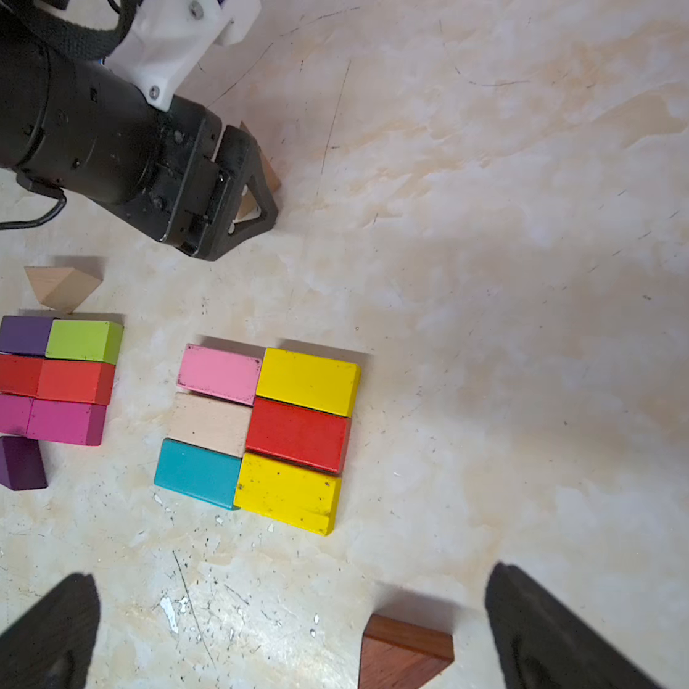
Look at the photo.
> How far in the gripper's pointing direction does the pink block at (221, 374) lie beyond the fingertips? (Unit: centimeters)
18.2 cm
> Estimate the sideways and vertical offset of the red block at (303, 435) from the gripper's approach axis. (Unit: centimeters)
0.6 cm to the right; 6.5 cm down
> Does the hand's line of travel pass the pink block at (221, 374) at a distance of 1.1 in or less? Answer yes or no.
no
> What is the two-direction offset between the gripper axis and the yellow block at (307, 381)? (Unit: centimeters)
0.9 cm to the right; 4.1 cm down
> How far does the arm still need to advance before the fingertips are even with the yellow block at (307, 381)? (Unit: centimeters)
16.3 cm
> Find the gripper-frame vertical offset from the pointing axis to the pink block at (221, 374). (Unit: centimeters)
4.7 cm down
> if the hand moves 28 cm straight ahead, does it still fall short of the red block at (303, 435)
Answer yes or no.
no
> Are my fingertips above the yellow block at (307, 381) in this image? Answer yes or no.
no
